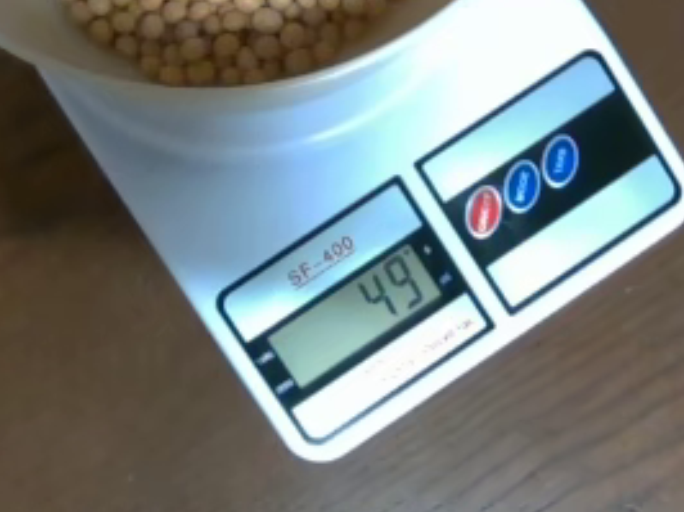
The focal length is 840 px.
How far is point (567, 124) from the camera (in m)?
0.256
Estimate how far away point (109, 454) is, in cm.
26.7
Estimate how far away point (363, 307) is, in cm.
25.3
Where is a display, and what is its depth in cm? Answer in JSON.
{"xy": [392, 292], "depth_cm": 25.4}
